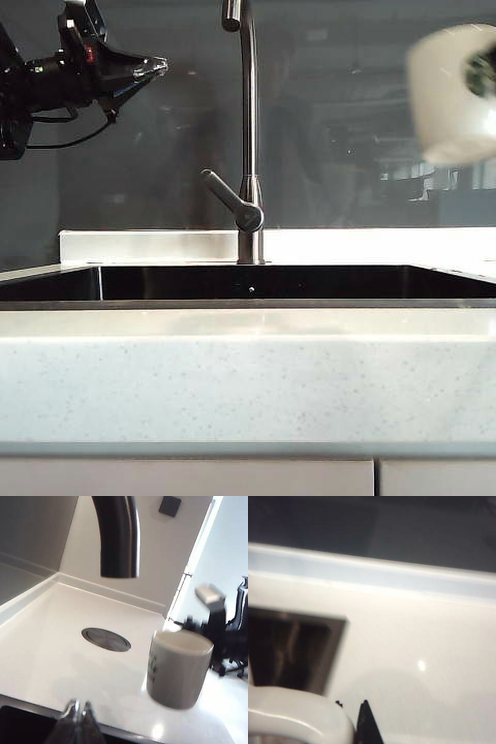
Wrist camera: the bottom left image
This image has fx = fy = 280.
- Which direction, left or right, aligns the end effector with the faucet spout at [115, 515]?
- Aligning the TCP with the faucet spout at [115, 515] requires a shift to the right.
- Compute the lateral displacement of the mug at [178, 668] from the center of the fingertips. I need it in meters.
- To line the gripper up with the mug at [178, 668], it needs to move 0.102 meters right.
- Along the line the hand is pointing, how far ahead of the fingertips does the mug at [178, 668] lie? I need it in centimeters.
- To be level with the mug at [178, 668], the gripper must still advance 22.0 centimeters.
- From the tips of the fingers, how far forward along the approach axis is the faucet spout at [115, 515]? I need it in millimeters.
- To be level with the faucet spout at [115, 515], the gripper must still advance 85 millimeters.
